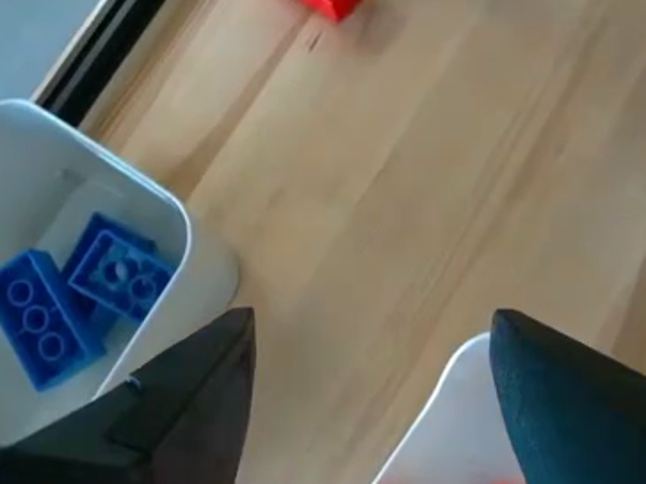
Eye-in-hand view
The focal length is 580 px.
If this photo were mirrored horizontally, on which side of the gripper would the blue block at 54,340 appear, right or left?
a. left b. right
b
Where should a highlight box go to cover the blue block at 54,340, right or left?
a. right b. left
b
